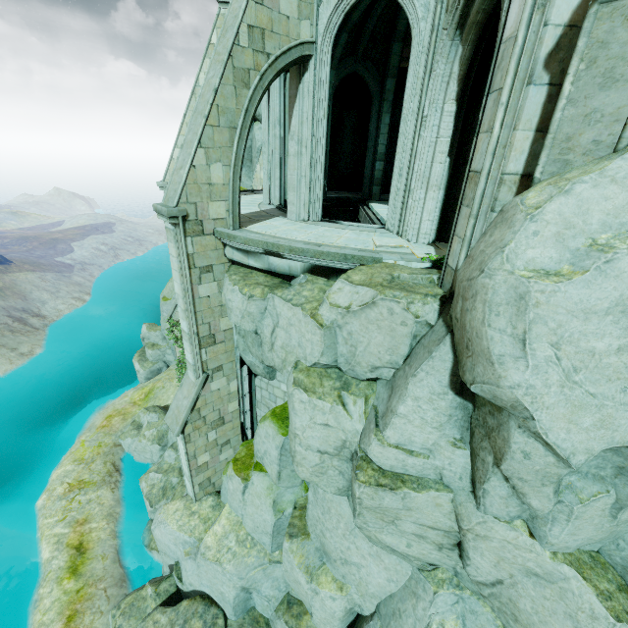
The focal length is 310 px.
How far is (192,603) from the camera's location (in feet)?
30.8

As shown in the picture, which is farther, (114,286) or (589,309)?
(114,286)

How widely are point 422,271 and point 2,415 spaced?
107ft

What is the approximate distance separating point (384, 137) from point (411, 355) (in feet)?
47.6

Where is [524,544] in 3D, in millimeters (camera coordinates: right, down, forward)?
(2650, 2897, 3953)

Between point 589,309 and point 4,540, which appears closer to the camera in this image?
point 589,309

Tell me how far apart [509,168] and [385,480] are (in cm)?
480

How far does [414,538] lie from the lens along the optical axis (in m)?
5.51

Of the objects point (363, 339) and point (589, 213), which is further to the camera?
point (363, 339)

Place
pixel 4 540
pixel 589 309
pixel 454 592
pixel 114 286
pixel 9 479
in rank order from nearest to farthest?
pixel 589 309 < pixel 454 592 < pixel 4 540 < pixel 9 479 < pixel 114 286

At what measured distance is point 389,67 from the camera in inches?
562

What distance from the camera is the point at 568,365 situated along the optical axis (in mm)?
2861

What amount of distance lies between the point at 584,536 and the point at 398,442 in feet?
7.44

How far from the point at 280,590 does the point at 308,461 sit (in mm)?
6334

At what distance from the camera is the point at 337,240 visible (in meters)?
7.99

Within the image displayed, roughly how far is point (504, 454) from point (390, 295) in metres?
2.57

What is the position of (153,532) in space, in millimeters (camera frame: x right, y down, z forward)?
(-5864, 7980, 11477)

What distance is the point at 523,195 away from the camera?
10.8ft

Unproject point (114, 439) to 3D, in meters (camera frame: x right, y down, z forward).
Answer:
(-12.64, 7.92, 19.88)

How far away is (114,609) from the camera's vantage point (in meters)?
12.0

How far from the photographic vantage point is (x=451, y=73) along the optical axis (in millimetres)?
6516

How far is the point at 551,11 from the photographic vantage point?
3.39 metres

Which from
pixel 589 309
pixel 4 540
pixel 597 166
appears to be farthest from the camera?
pixel 4 540
